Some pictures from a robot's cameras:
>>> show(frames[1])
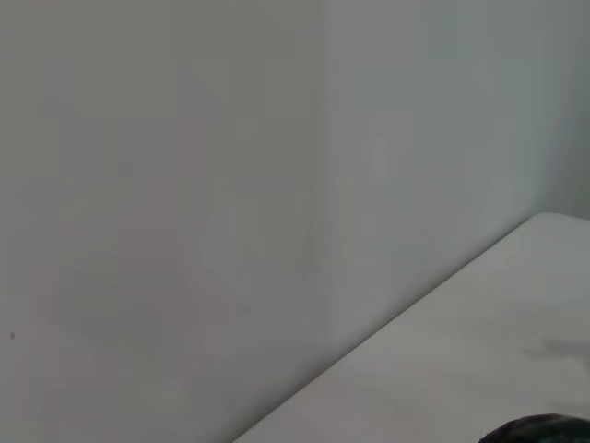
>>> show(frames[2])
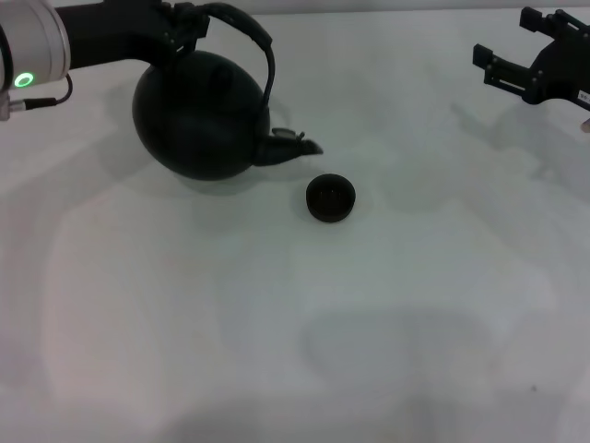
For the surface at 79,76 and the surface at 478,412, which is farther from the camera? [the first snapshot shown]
The surface at 478,412 is farther.

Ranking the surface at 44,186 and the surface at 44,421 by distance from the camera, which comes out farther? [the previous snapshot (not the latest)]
The surface at 44,421 is further.

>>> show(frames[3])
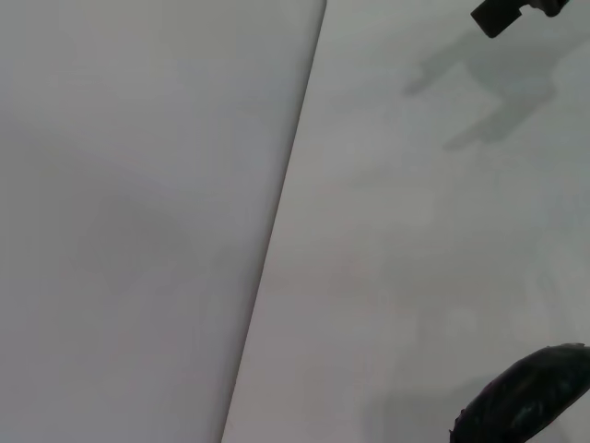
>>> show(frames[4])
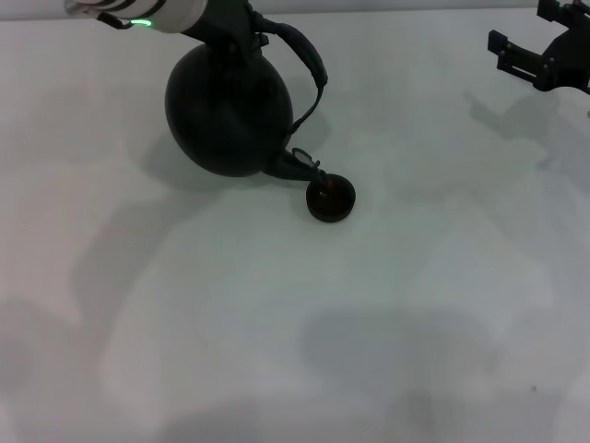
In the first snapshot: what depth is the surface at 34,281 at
0.287 metres, roughly.

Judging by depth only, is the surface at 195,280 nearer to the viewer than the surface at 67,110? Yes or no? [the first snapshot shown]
no

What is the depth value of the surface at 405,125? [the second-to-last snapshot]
0.454 metres from the camera.

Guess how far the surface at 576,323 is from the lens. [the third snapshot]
It's about 0.329 metres away.

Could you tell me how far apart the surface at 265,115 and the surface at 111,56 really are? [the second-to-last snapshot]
Close to 0.168 metres.

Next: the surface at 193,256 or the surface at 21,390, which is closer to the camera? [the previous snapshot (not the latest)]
The surface at 21,390 is the nearer one.

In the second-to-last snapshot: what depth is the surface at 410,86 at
It's 0.469 metres away.

